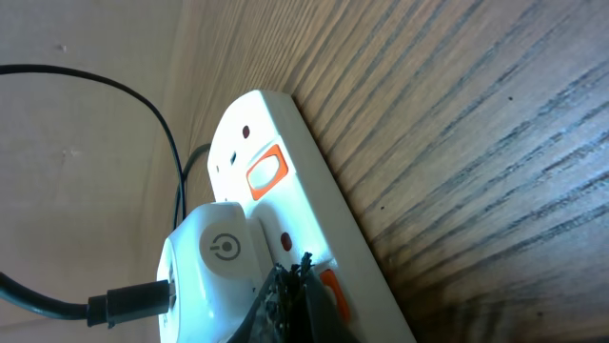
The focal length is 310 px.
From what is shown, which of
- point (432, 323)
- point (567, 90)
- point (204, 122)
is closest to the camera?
point (567, 90)

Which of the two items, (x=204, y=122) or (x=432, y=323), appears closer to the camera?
(x=432, y=323)

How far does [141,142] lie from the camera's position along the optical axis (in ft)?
1.67

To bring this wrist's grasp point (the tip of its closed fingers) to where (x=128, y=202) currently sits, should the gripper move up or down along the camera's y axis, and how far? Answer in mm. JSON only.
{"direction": "down", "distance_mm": 31}

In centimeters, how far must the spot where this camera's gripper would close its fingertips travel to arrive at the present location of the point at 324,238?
1.7

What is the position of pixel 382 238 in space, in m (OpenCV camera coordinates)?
(0.028, 0.024, 0.107)

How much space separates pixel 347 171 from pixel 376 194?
17 mm

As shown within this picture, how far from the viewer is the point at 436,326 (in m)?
0.09

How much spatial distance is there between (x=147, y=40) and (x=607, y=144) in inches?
16.89

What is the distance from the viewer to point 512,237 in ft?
0.24

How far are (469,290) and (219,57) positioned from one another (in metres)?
0.23

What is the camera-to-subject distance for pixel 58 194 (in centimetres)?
54.6

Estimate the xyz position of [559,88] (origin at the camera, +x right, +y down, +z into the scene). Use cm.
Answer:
(5.6, -1.8, 6.6)

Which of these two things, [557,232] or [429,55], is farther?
[429,55]

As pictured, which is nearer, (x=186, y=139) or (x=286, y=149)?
(x=286, y=149)

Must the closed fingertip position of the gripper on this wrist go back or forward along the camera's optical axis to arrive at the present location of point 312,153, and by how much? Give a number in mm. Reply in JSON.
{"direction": "forward", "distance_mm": 34}

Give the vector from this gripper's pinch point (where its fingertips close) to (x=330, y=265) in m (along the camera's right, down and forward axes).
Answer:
(0.010, -0.004, 0.005)

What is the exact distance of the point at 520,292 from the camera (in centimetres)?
7.2

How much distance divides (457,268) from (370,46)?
0.258ft

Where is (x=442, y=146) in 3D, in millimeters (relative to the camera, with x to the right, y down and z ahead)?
(40, -7, 89)

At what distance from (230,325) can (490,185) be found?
3.23 inches

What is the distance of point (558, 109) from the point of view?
0.07 metres

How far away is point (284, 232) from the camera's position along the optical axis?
113 mm

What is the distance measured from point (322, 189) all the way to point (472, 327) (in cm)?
6.3

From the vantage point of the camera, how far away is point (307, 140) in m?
0.13

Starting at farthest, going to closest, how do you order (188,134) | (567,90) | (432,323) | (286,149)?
(188,134)
(286,149)
(432,323)
(567,90)

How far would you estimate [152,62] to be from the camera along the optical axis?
40.0cm
